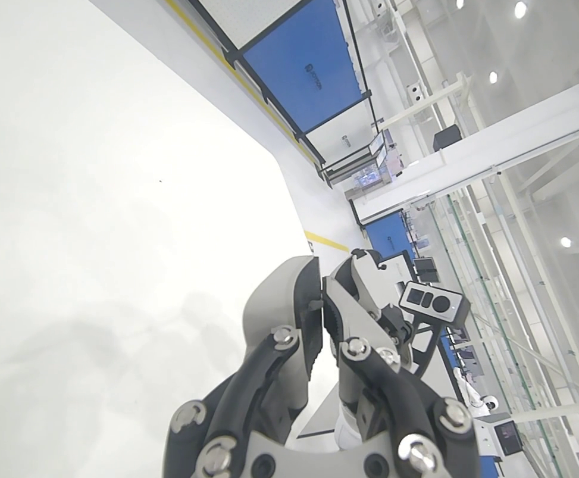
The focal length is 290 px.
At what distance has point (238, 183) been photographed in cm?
51.5

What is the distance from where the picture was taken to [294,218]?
69.1 centimetres

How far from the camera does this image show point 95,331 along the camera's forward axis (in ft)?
0.70

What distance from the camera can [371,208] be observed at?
3689 mm

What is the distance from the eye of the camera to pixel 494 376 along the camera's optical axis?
4.04 meters

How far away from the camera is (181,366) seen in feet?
0.85

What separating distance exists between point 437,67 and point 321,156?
2.76 metres

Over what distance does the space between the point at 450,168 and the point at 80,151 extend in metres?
3.38

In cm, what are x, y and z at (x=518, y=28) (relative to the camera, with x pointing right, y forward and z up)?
(245.2, 289.2, 228.1)

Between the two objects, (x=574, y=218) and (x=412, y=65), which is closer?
(x=574, y=218)

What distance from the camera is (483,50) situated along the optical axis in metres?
3.57

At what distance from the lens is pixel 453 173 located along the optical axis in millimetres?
2913

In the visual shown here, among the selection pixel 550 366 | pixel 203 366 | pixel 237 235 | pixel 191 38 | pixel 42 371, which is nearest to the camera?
pixel 42 371

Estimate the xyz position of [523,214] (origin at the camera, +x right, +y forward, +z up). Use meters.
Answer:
(3.389, 3.652, 0.379)

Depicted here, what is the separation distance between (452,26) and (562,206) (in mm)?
3017

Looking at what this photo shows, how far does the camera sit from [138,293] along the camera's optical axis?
10.20 inches

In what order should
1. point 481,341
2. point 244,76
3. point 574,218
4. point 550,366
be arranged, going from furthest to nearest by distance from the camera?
point 481,341, point 550,366, point 574,218, point 244,76

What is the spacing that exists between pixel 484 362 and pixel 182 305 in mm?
5562

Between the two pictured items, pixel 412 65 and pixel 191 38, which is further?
pixel 412 65

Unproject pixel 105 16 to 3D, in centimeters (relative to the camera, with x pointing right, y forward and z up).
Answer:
(-22.6, 38.7, 27.2)

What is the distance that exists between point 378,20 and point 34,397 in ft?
19.23

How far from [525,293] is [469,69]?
11.436 ft

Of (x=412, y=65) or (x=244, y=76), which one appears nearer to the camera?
(x=244, y=76)
